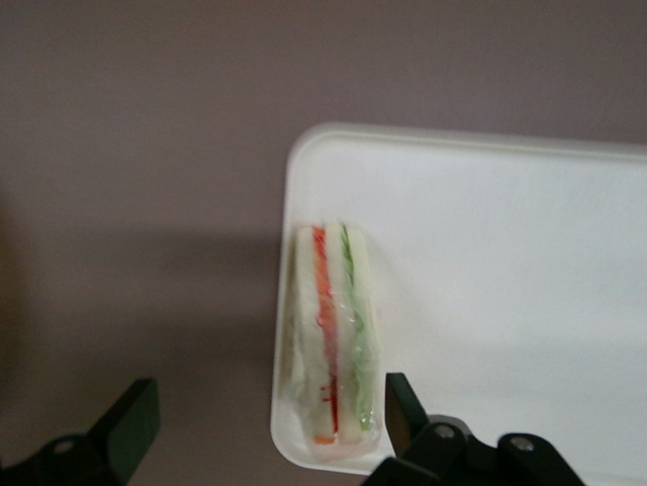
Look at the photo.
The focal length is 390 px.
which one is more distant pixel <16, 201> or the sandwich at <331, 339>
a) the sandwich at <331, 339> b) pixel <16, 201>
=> b
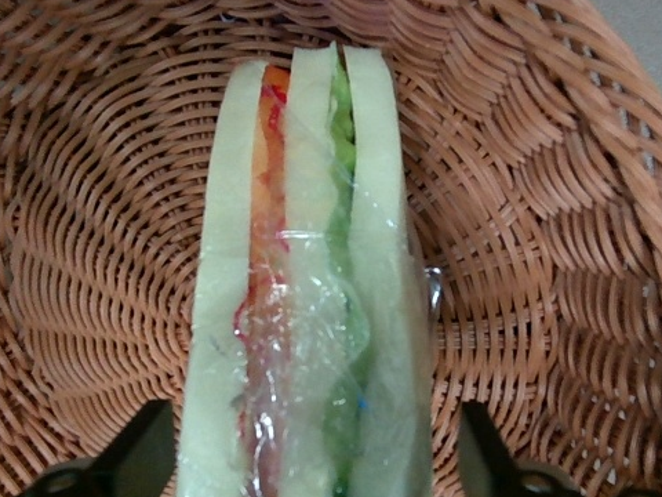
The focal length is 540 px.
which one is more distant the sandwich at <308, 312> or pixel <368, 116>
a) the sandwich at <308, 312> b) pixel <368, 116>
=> b
